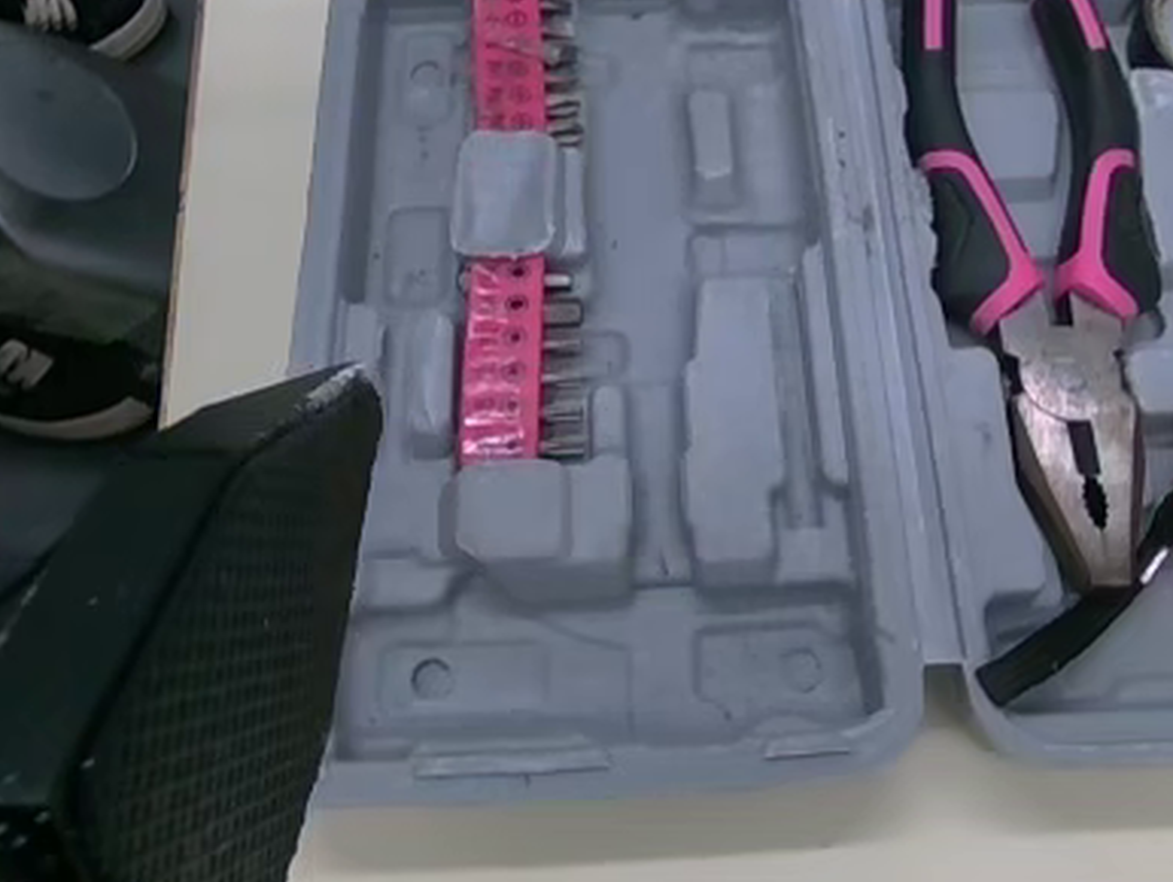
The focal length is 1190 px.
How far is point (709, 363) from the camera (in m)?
0.25
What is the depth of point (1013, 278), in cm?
25.1
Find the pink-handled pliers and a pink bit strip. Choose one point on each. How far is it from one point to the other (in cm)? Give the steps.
Pink-handled pliers: pixel (1056, 333), depth ≈ 25.1 cm
Pink bit strip: pixel (1022, 275), depth ≈ 25.1 cm
Offset across the image ≈ 1.4 cm
Depth offset = 25.1 − 25.1 = 0.0 cm
Straight-line distance = √(offset across the image² + depth offset²) = √(1.4² + 0.0²) = 1.4 cm
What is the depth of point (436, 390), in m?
0.24
